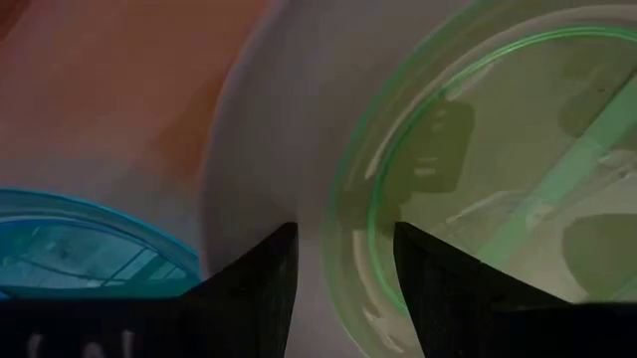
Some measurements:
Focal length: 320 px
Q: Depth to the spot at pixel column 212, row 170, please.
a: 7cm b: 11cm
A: b
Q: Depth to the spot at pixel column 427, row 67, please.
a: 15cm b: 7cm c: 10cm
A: c
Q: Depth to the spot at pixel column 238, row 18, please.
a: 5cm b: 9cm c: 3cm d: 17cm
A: b
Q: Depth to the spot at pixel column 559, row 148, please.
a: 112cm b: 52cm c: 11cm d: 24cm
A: c
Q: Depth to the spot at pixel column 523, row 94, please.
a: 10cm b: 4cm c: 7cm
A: a
